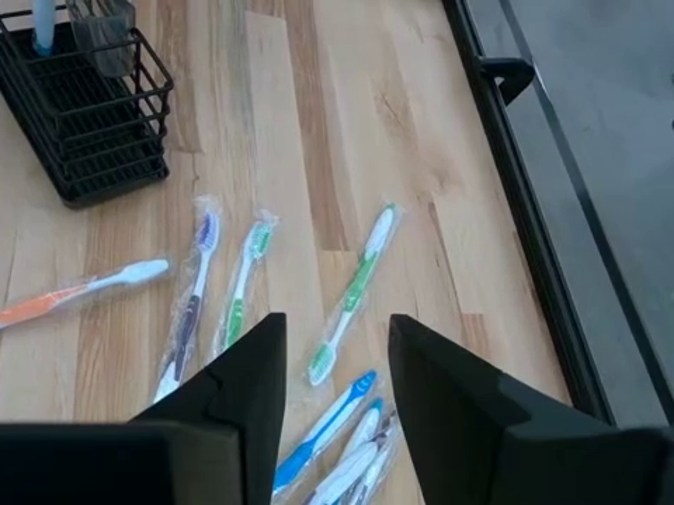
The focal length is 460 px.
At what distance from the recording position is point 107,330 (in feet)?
0.945

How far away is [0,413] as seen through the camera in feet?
0.808

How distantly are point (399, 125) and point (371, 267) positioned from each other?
17.5 cm

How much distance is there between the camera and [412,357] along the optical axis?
0.089m

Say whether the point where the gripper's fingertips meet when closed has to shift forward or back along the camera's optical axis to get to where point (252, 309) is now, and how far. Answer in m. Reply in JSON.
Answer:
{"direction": "forward", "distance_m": 0.225}

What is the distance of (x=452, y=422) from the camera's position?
2.90 inches

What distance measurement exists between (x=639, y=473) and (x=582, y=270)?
2081 millimetres

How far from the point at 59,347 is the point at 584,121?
2612 millimetres

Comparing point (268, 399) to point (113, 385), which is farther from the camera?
point (113, 385)

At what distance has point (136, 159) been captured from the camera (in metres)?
0.339

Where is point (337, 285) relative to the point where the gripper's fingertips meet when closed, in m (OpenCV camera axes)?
(-0.001, 0.008, 0.264)

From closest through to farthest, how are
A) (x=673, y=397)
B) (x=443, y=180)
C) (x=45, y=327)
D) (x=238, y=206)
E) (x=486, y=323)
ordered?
(x=45, y=327) < (x=238, y=206) < (x=486, y=323) < (x=443, y=180) < (x=673, y=397)

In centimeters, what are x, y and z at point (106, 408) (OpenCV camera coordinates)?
(-14.4, 9.8, 27.0)

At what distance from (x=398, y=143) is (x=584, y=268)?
1.717 m

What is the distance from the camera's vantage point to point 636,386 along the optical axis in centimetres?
174.6

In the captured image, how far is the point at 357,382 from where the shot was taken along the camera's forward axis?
342 millimetres

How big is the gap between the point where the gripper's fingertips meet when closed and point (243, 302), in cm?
23.6

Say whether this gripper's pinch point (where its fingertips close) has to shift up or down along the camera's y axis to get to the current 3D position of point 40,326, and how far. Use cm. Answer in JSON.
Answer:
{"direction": "down", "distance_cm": 2.8}

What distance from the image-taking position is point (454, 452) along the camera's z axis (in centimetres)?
7.3

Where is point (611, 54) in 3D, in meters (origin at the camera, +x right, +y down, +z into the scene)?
(1.578, -1.150, 2.768)

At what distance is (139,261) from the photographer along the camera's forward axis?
303mm

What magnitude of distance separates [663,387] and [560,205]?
782mm

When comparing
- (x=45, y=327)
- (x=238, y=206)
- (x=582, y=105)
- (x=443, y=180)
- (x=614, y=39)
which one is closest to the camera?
(x=45, y=327)

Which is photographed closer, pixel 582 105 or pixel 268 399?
pixel 268 399

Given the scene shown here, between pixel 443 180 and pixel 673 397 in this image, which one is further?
pixel 673 397

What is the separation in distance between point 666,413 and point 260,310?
1957 millimetres

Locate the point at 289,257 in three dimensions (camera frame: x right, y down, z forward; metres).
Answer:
(-0.039, 0.004, 0.366)
